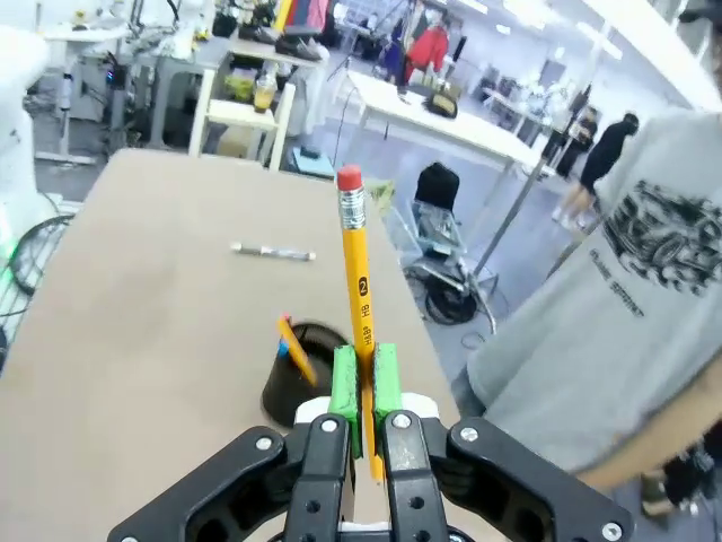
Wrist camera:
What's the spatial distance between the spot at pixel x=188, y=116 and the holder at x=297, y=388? About 268.2 cm.
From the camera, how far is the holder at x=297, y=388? About 39.5 cm.
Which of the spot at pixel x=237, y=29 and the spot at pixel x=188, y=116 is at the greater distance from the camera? The spot at pixel x=188, y=116.
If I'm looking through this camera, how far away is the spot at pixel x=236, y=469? About 8.5 cm.
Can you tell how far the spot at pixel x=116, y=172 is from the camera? About 67.9 cm.
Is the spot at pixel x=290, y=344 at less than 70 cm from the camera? Yes.
